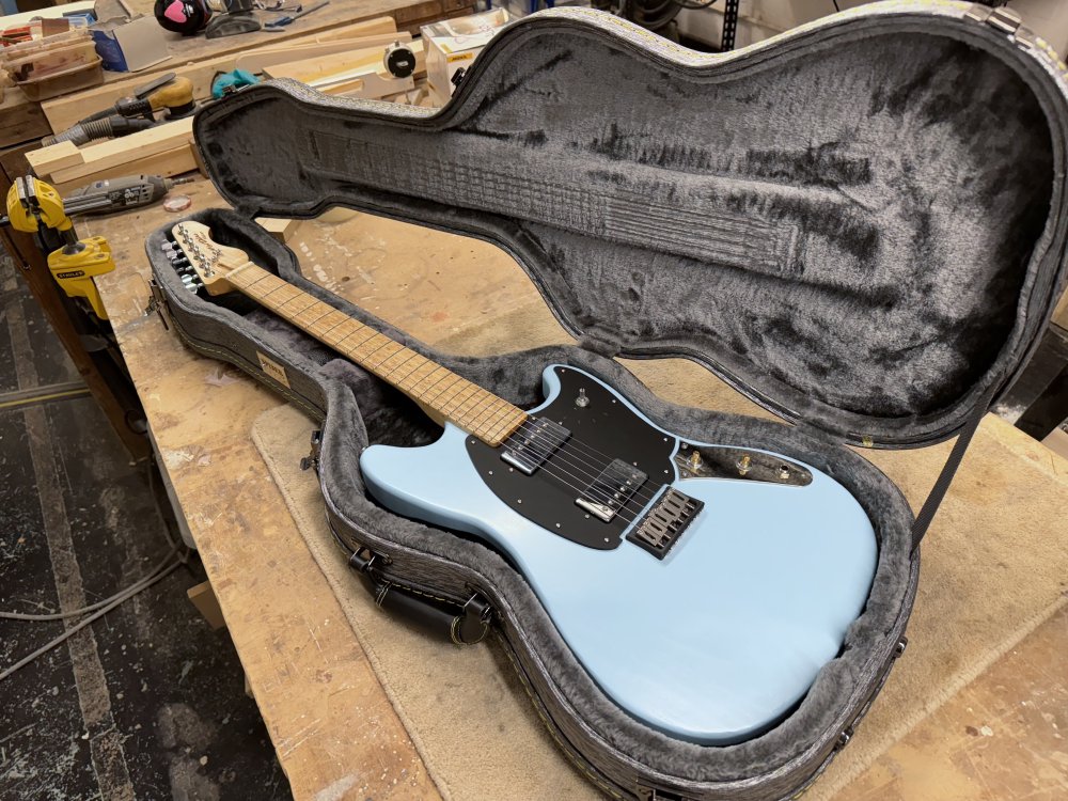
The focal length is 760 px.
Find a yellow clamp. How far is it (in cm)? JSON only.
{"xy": [83, 270], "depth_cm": 118.8}
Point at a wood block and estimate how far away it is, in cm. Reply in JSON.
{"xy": [192, 72], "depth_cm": 160.1}
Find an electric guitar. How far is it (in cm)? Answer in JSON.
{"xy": [611, 521], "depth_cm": 83.6}
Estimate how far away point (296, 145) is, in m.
1.15
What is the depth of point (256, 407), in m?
1.09
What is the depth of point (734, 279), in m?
0.92
